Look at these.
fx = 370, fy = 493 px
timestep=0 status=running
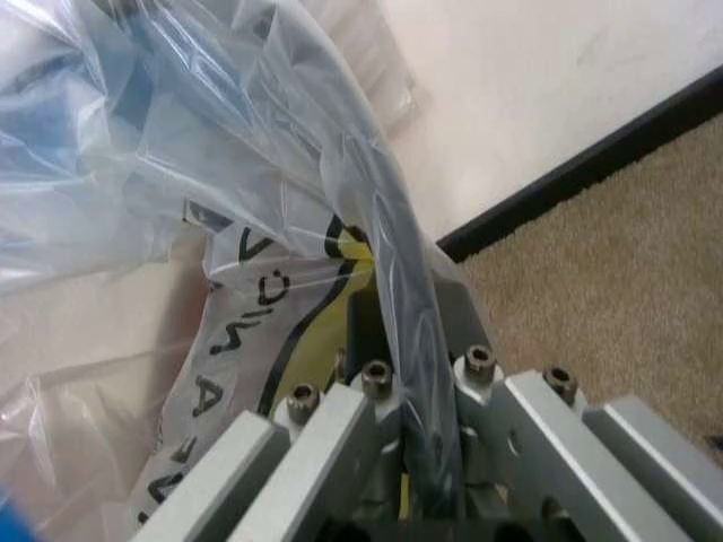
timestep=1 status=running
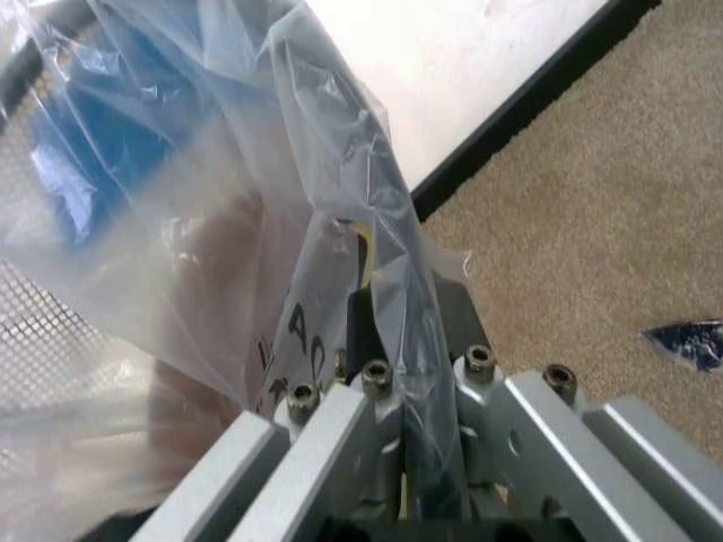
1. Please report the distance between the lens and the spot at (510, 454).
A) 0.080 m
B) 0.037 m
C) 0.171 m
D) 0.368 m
A) 0.080 m
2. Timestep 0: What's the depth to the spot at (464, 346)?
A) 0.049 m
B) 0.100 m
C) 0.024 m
B) 0.100 m
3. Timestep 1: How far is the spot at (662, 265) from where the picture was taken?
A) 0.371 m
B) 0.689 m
A) 0.371 m
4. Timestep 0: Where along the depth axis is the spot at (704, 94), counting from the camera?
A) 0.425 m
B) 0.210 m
A) 0.425 m
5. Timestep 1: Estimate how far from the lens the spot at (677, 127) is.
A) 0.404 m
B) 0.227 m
A) 0.404 m
